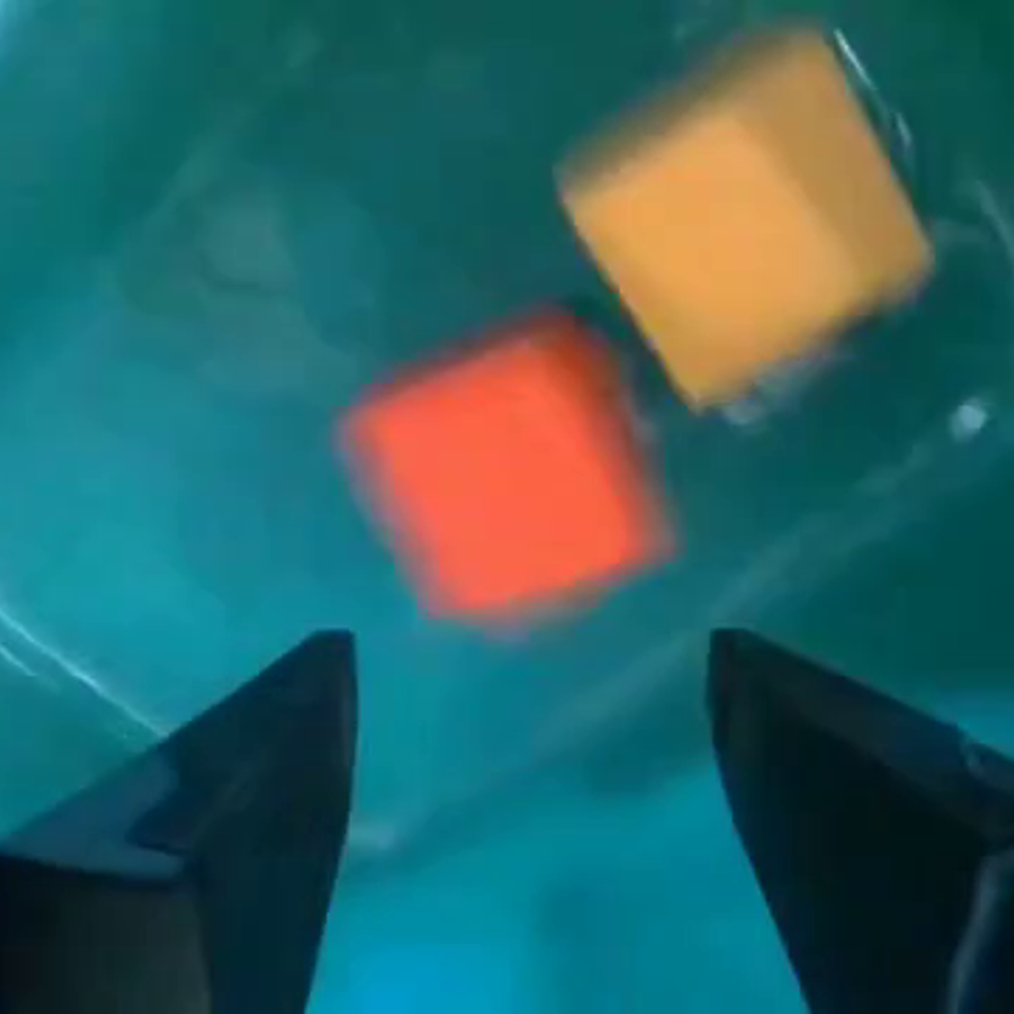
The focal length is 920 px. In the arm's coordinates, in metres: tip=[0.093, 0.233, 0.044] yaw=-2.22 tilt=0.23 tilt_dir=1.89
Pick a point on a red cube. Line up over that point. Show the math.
Red cube: pixel (508, 505)
Spot straight below the gripper: (550, 600)
Gap right in the picture ≈ -0.007 m
Gap up in the picture ≈ 0.014 m
Picture right, in the arm's axes = (cos(yaw), sin(yaw)) = (cos(-2.22), sin(-2.22)) = (-0.605, -0.797)
Picture up, in the arm's axes = (-sin(yaw), cos(yaw)) = (0.797, -0.605)
Move = gap right × picture right + gap up × picture up = -0.007 × (-0.605, -0.797) + 0.014 × (0.797, -0.605) = (0.015, -0.003) m
Goal = tip + move = (0.093, 0.233) + (0.015, -0.003) = (0.108, 0.230) m
Length of the move = √(0.015² + (-0.003)²) = 0.015 m
Lined up before the move (within 0.02 m)? 0.015 < 0.02, so yes
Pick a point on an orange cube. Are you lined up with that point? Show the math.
Orange cube: pixel (745, 209)
Spot straight below the gripper: (550, 600)
Gap right in the picture ≈ 0.018 m
Gap up in the picture ≈ 0.050 m
Picture right, in the arm's axes = (cos(yaw), sin(yaw)) = (cos(-2.22), sin(-2.22)) = (-0.605, -0.797)
Picture up, in the arm's axes = (-sin(yaw), cos(yaw)) = (0.797, -0.605)
Move = gap right × picture right + gap up × picture up = 0.018 × (-0.605, -0.797) + 0.050 × (0.797, -0.605) = (0.029, -0.045) m
Goal = tip + move = (0.093, 0.233) + (0.029, -0.045) = (0.122, 0.188) m
Length of the move = √(0.029² + (-0.045)²) = 0.054 m
Lined up (within 0.02 m)? 0.054 ≥ 0.02, so no
